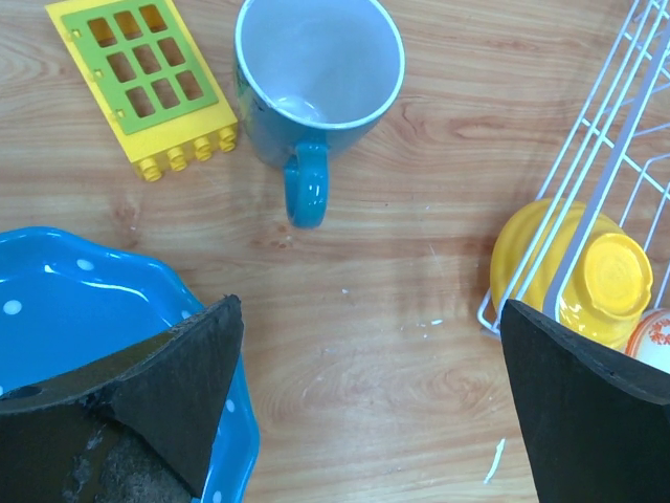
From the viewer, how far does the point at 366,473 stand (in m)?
0.285

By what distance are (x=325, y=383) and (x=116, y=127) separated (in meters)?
0.191

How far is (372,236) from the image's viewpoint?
1.034ft

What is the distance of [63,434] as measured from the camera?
6.6 cm

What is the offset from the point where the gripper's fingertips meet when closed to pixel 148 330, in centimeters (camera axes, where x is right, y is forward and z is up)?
(-10.5, 8.6, -2.1)

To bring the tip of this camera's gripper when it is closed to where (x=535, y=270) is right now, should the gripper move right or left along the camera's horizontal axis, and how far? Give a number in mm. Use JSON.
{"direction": "right", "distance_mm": 104}

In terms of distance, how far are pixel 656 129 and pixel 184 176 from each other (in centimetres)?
42.2

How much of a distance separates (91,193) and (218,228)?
7.3 cm

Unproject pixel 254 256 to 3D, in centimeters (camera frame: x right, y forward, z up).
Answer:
(-5.0, 29.3, -0.3)

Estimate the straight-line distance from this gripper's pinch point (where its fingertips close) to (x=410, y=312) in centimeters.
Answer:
17.0

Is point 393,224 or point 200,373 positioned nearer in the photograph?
point 200,373

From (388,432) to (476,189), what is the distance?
0.190 m

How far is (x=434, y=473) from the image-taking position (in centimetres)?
29.6

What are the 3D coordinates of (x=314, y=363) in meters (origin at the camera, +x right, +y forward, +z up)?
(-0.012, 0.290, -0.071)

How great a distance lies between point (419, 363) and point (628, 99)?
0.327 metres

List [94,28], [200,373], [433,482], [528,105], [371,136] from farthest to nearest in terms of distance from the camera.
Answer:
[528,105] → [371,136] → [433,482] → [94,28] → [200,373]

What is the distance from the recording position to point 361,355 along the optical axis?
0.298m

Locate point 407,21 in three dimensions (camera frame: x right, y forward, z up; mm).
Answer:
(58, 354, 182)

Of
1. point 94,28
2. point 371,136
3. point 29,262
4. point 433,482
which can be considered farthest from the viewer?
point 371,136

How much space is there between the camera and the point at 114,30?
0.261 m

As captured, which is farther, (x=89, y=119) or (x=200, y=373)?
(x=89, y=119)

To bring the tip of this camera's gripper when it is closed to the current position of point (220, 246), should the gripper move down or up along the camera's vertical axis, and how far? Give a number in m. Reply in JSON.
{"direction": "up", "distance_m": 0.022}

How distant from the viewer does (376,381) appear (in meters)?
0.297

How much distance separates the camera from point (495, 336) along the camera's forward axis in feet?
1.039

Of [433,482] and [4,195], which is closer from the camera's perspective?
[4,195]

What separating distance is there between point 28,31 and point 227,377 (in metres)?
0.268

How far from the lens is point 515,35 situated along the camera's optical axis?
0.381 m
